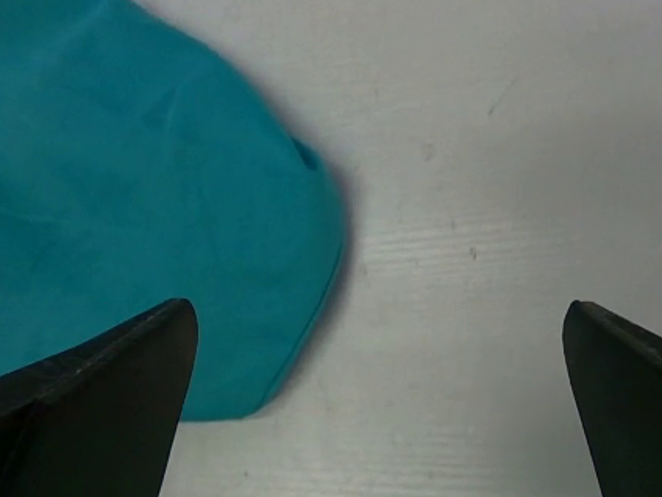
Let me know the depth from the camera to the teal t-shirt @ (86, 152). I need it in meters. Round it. about 0.29 meters
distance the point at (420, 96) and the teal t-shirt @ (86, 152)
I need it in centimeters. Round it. about 16 centimeters
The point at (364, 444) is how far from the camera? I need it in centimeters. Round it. about 29 centimeters
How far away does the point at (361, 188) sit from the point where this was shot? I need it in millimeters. about 300 millimeters
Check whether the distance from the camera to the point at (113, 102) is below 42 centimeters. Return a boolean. true
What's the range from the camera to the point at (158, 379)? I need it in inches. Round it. about 5 inches
